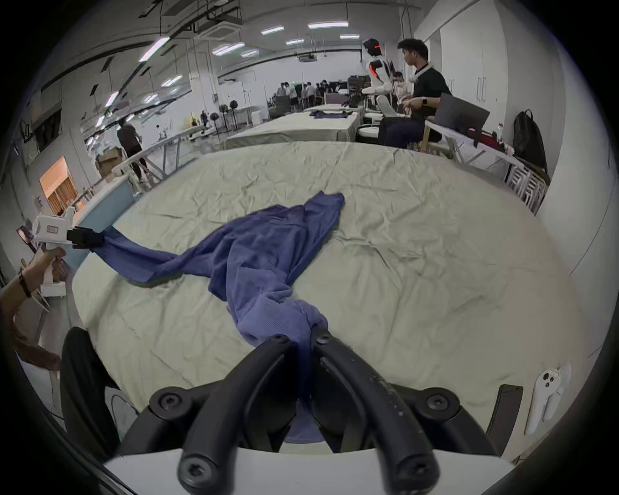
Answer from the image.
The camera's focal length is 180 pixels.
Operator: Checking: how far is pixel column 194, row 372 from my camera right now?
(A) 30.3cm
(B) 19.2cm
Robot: B
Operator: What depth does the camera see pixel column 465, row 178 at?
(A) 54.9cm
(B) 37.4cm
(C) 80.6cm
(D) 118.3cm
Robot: A
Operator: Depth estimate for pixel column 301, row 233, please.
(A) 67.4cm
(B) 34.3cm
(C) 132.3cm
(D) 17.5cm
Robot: B
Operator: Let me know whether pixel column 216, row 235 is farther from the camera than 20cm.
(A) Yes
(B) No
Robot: A
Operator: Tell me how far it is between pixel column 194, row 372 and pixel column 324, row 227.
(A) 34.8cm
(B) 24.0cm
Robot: A
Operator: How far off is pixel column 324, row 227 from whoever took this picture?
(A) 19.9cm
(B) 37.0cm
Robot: B
